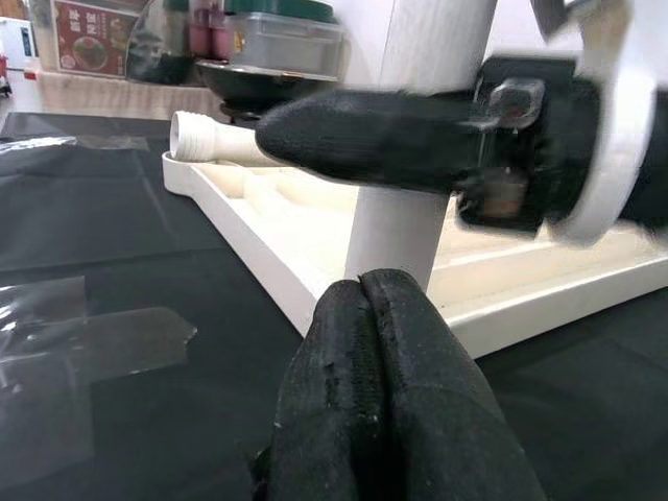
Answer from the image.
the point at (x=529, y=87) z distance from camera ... 114 millimeters
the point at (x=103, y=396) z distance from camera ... 203 millimeters
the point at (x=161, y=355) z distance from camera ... 232 millimeters
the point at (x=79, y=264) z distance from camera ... 301 millimeters
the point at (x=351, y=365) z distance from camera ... 63 millimeters
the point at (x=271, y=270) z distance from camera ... 282 millimeters
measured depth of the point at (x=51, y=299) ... 263 millimeters
